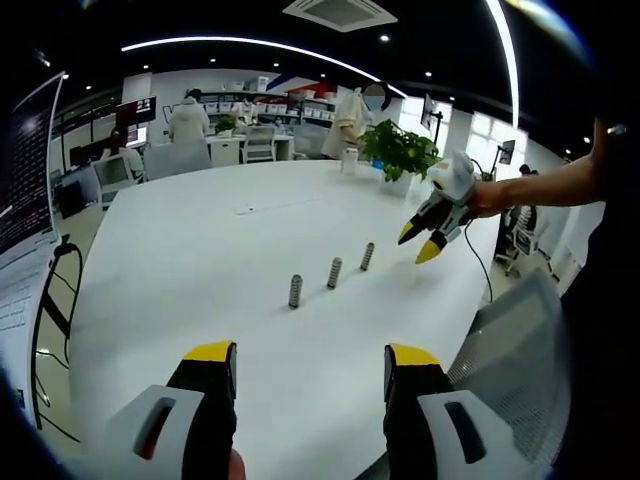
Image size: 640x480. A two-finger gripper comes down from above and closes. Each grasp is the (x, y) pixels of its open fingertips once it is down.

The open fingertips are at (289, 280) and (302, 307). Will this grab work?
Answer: Yes

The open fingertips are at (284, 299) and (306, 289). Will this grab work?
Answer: Yes

